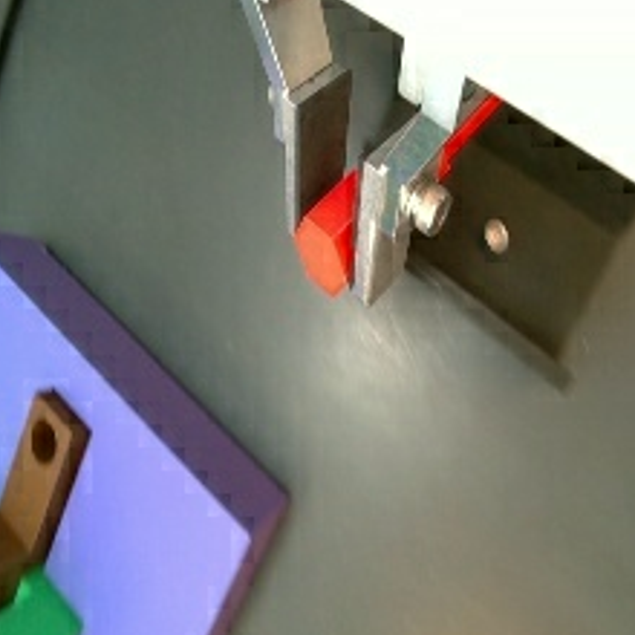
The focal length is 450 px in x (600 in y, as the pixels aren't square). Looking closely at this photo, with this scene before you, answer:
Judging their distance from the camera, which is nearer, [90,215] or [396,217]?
[396,217]

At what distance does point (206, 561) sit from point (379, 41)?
8.75 inches

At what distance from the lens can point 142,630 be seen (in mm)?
234

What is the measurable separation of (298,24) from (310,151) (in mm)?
28

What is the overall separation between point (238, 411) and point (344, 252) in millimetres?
150

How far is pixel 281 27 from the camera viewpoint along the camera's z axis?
12.7 cm

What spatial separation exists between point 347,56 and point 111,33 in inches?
6.50

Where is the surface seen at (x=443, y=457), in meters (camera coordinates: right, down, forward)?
(0.066, 0.056, 0.237)

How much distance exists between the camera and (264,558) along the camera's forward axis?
0.887ft

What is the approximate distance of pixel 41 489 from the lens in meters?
0.241

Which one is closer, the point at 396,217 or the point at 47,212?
the point at 396,217

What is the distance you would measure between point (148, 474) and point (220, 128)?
157 millimetres

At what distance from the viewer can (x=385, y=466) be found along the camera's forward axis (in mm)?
247

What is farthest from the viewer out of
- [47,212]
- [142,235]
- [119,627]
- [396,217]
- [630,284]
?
[47,212]

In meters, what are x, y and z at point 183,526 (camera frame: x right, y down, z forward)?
(-0.068, 0.079, 0.225)

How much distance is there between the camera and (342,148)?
15.8 cm

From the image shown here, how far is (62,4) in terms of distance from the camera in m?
0.314

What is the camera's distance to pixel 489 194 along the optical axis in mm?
223

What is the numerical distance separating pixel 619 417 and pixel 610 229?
0.066 m

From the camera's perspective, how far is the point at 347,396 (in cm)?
25.3

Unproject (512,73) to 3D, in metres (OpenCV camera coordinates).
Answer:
(0.029, -0.027, 0.068)

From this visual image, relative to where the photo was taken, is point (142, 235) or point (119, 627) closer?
point (119, 627)

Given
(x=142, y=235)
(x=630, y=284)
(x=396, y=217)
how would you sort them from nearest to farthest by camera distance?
(x=396, y=217), (x=630, y=284), (x=142, y=235)
